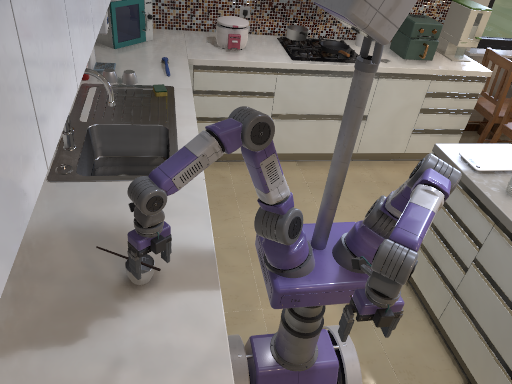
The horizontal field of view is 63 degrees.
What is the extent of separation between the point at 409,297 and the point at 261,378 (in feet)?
4.09

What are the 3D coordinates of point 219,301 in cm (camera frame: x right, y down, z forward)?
(-10.9, 32.6, 125.3)

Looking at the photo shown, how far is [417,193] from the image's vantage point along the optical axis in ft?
2.93

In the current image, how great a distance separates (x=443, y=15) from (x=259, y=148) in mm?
3390

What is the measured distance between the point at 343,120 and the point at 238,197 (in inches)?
79.51

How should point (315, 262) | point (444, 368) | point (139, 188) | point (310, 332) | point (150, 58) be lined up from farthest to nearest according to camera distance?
1. point (150, 58)
2. point (444, 368)
3. point (310, 332)
4. point (315, 262)
5. point (139, 188)

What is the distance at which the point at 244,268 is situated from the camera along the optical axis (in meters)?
2.54

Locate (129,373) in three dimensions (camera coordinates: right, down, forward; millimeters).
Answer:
(-314, 451, 1046)

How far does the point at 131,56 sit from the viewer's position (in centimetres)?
277.1

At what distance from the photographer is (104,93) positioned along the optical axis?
7.537ft

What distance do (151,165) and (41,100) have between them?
1428 millimetres

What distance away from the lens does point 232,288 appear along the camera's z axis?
94.92 inches

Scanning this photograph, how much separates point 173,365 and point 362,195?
98.00 inches

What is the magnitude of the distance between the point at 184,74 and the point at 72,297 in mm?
1754

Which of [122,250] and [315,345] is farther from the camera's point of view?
[315,345]

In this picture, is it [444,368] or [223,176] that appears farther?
[223,176]

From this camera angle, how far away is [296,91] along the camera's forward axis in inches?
124.36

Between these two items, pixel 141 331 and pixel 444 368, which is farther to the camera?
pixel 444 368

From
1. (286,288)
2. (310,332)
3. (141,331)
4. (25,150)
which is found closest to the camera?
(25,150)

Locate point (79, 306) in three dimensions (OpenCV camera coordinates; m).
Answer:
(-0.497, 0.322, 1.187)

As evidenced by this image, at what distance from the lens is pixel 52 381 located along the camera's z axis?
39.77 inches

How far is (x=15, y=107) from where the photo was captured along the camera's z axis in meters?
0.55

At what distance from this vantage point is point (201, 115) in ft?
10.30
